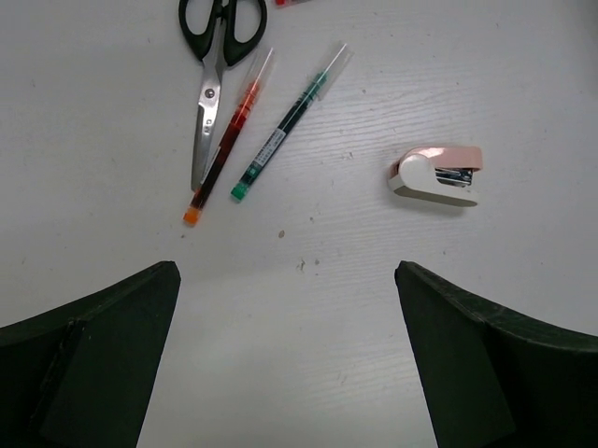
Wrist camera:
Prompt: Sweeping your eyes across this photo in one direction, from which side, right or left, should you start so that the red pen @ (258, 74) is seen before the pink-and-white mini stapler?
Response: left

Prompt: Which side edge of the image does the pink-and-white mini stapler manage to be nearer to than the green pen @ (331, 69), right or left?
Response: right

